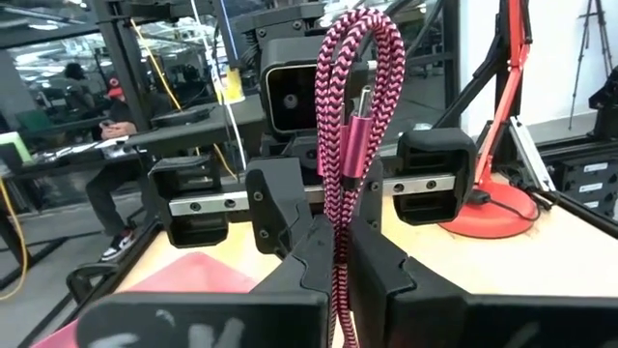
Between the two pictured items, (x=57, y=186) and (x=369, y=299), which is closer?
(x=369, y=299)

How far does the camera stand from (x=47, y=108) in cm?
302.7

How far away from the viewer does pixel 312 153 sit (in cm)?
18.9

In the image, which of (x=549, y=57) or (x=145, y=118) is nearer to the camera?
(x=145, y=118)

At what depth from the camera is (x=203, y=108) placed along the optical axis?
1.148 m

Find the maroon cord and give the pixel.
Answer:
(356, 115)

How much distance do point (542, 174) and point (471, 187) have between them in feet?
1.544

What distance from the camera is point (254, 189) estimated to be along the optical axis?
0.555 ft

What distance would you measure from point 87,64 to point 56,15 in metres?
0.451

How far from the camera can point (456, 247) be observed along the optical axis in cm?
44.4

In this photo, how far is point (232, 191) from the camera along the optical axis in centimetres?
18.9

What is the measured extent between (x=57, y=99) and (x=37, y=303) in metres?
2.042

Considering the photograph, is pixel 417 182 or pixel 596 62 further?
pixel 596 62

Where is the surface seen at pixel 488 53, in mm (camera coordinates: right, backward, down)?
(320, -564, -225)

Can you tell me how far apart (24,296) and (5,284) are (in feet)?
1.123

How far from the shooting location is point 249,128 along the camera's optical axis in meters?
0.939

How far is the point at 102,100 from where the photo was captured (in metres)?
3.079

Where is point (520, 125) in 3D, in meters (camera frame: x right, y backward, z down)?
(0.401, -0.595, -0.100)
